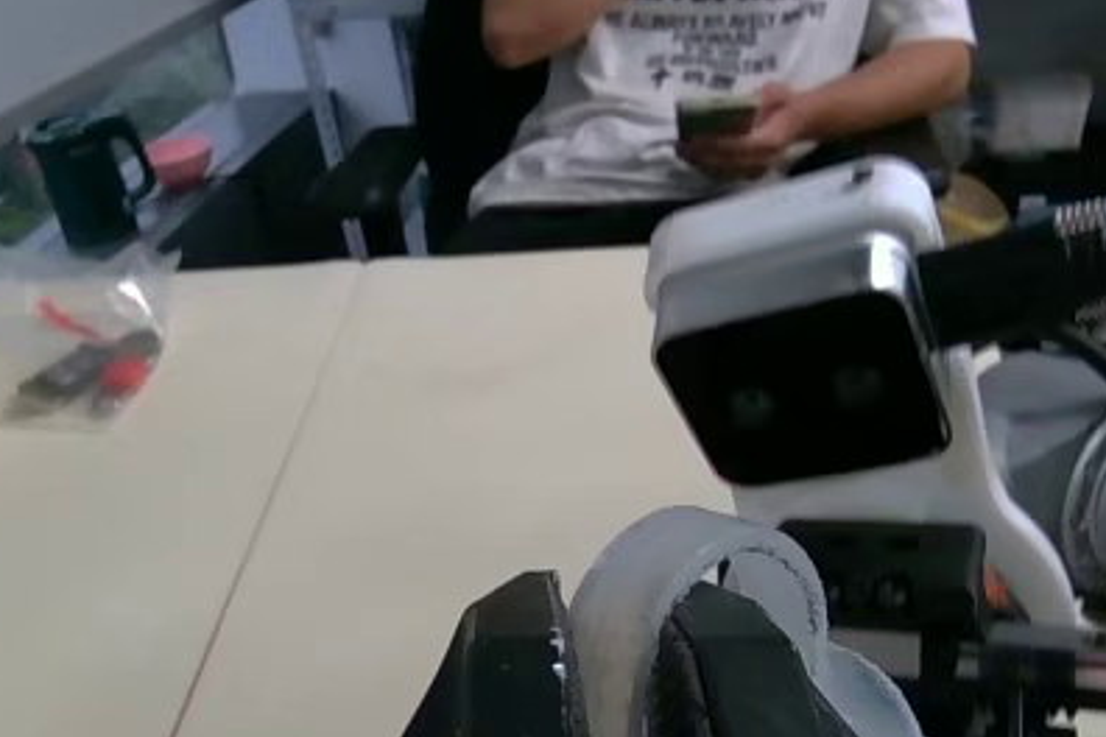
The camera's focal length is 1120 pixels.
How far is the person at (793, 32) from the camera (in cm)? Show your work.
Physical span ≈ 52.4 cm
Endpoints: (484, 32), (973, 32)
Span in the image = 973 − 484 = 489 px
Distance from the camera = focal length × physical span / span in the image = 1120 × 52.4 / 489 = 120.0 cm
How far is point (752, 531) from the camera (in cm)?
10.3
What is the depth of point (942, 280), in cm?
16.6
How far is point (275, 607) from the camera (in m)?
0.49
